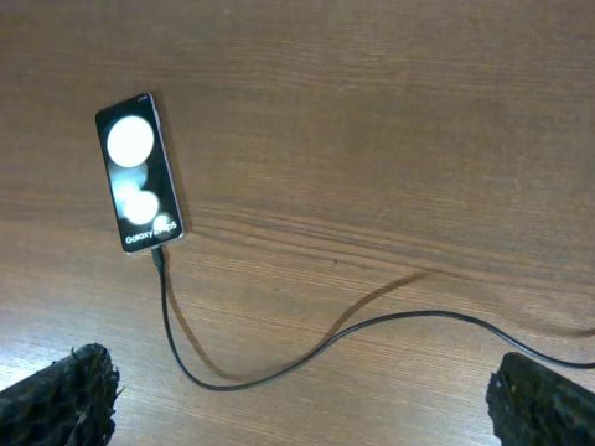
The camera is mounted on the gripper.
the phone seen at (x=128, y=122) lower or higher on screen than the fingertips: higher
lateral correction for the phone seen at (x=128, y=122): left
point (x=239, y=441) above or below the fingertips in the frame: below
